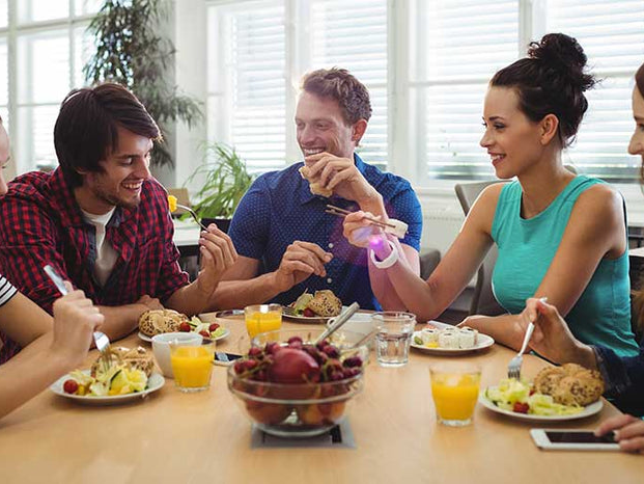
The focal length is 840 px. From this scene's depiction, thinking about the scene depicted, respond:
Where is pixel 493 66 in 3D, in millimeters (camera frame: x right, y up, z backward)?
(1135, 1159, -5584)

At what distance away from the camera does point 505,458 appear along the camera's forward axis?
118cm

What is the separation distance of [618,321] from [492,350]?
1.65 ft

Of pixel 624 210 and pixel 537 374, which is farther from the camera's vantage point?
pixel 624 210

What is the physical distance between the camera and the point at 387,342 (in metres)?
1.71

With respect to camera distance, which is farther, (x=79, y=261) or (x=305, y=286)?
(x=305, y=286)

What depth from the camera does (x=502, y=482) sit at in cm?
110

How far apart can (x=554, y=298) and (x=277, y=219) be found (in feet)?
3.37

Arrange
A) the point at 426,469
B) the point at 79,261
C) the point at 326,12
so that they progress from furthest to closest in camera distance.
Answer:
1. the point at 326,12
2. the point at 79,261
3. the point at 426,469

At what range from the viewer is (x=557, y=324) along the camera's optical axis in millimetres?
1638

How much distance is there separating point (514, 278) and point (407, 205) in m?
0.59

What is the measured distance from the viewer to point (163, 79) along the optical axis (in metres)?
6.77

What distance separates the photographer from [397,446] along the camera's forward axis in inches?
48.7

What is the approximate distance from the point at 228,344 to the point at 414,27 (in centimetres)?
442

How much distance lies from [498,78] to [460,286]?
60 centimetres

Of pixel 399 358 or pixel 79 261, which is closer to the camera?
pixel 399 358

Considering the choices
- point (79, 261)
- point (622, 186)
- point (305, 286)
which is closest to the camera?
point (79, 261)

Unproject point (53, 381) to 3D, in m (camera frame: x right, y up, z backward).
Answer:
(-0.45, -0.23, -1.40)

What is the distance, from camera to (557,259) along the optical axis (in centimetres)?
209

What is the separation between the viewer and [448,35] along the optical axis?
5.76 metres

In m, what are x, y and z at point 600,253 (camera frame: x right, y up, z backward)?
(0.70, -0.03, -2.12)

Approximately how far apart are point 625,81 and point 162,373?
426 cm

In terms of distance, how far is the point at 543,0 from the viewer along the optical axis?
17.6 feet
